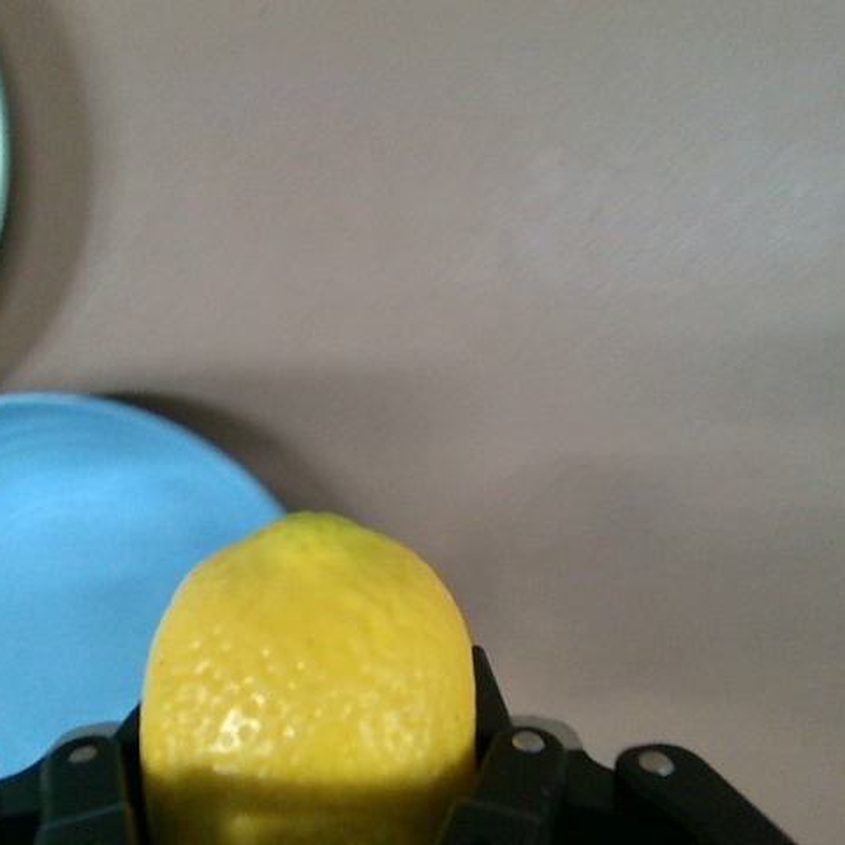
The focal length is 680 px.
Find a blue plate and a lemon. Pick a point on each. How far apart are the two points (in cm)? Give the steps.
Blue plate: pixel (2, 558), depth ≈ 25.0 cm
Lemon: pixel (310, 713), depth ≈ 10.4 cm
Offset in the image plane ≈ 12.8 cm
Depth offset = 25.0 − 10.4 = 14.6 cm
Distance = √(offset in the image plane² + depth offset²) = √(12.8² + 14.6²) = 19.4 cm
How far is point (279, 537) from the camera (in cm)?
12.7
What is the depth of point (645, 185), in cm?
21.4
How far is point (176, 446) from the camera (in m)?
0.232
